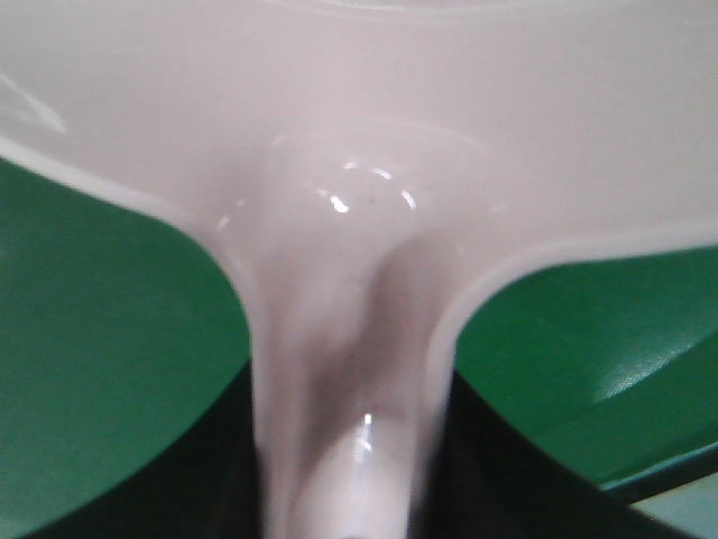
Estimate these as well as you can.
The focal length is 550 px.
Getting the fingertips onto the pan near <360, 135> requires moving 0 inches to the right, 2 inches up and 1 inch forward.
The separation between the fingertips and the handle near <348, 448> measures 1 inch.
